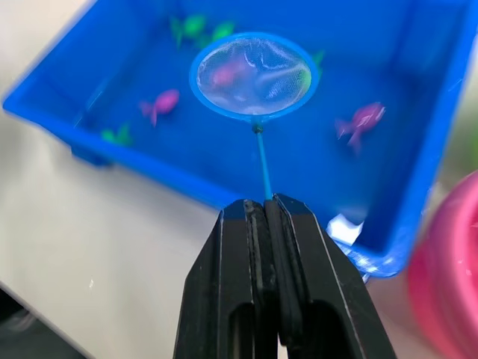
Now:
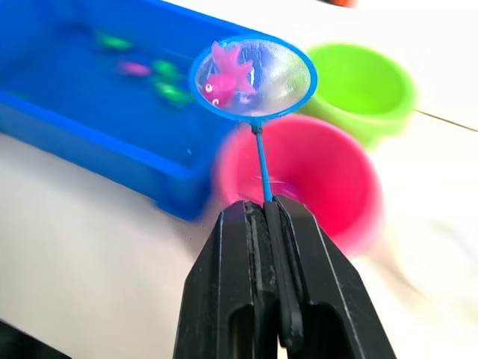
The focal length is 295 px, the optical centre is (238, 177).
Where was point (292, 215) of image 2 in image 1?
on the gripper
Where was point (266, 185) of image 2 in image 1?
moved
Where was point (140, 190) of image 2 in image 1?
hidden
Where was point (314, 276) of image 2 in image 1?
on the gripper
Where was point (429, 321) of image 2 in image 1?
out of view
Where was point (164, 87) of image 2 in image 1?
hidden
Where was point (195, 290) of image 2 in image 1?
on the gripper
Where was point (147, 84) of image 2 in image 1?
hidden
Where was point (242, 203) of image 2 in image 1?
on the gripper
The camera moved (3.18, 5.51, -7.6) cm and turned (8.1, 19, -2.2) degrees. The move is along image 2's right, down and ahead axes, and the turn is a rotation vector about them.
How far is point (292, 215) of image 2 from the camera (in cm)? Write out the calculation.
Same point in image 1: it moves with the camera, so can't triangulate
Depth by eye ≈ 7.4 cm
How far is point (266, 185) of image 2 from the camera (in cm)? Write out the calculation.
Same point in image 1: it moved, so can't triangulate
Depth by eye ≈ 13.5 cm
